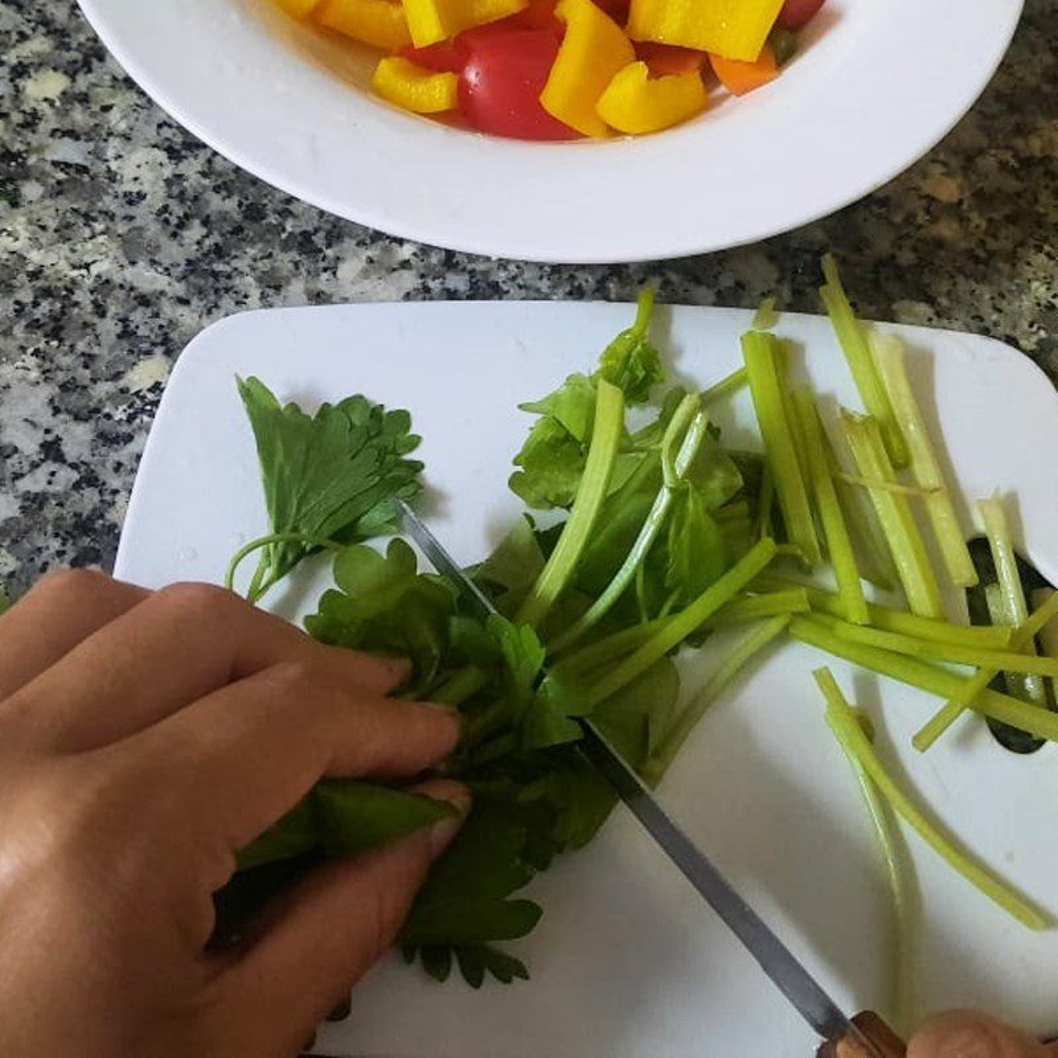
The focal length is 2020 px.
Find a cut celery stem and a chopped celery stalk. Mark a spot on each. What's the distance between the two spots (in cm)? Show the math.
Cut celery stem: pixel (919, 819), depth ≈ 45.3 cm
Chopped celery stalk: pixel (890, 862), depth ≈ 45.0 cm
Offset across the image ≈ 1.2 cm
Depth offset = 45.3 − 45.0 = 0.3 cm
Distance = √(offset across the image² + depth offset²) = √(1.2² + 0.3²) = 1.2 cm
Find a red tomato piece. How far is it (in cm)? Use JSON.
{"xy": [511, 85], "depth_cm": 50.6}
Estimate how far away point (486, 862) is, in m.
0.431
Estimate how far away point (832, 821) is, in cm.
45.7
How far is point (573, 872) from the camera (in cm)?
45.1
